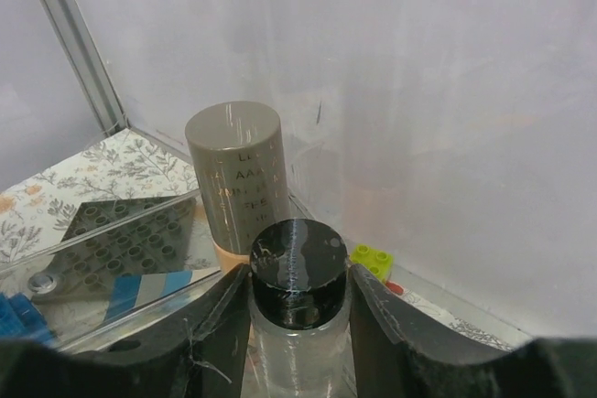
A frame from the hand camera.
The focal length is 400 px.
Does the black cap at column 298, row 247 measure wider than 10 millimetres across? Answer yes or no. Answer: yes
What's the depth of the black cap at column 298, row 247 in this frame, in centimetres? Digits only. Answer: 12.2
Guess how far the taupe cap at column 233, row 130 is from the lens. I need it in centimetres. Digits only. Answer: 12.5
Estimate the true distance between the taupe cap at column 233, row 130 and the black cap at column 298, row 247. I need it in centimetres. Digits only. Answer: 4.2
